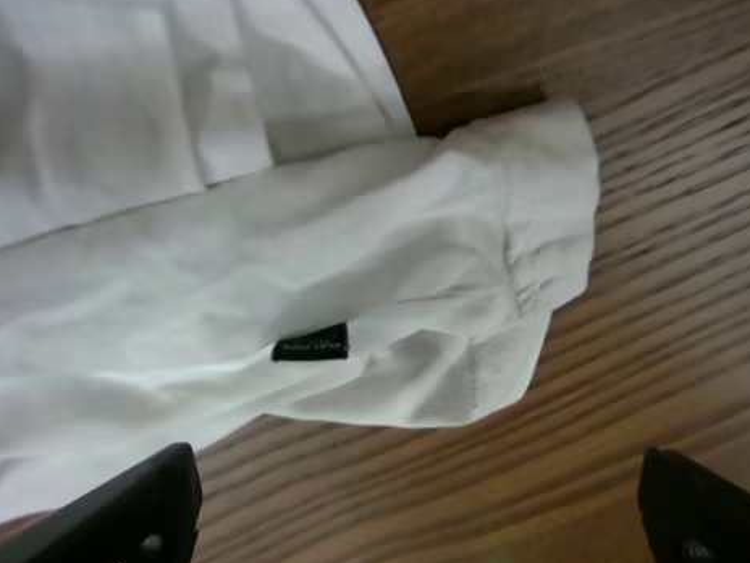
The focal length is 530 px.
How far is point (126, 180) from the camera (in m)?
0.092
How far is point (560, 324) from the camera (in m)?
0.160
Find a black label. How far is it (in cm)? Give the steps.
Position in the image: (324, 345)
Endpoints: (274, 348), (346, 340)
Size in pixels = √((346 - 274)² + (348 - 340)²) = 72 px
True size ≈ 1.6 cm
Depth = focal length · true size / size in pixels = 530 · 1.6 / 72 = 11.8 cm
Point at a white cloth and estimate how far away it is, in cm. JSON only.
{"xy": [101, 330], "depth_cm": 10.6}
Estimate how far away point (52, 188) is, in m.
0.091
